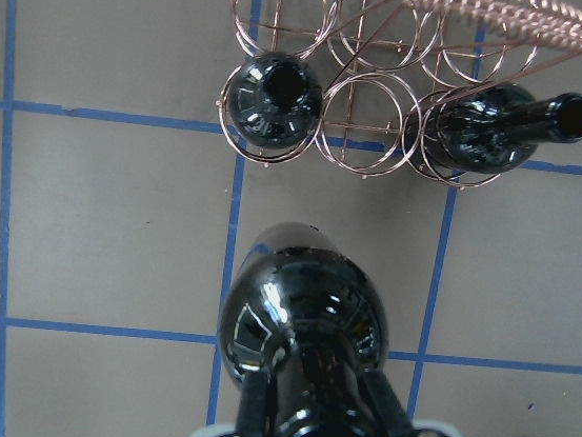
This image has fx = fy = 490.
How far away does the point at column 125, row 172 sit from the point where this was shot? It's roughly 51.8 cm from the lens.
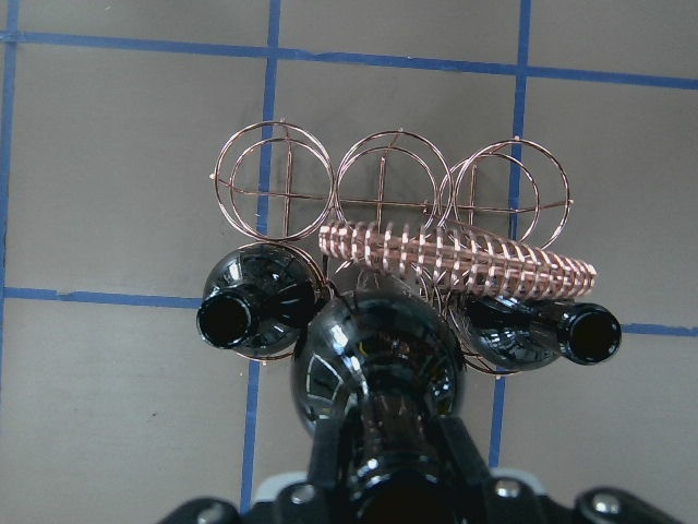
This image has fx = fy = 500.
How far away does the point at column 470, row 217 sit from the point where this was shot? It's roughly 48.0 cm from the lens.
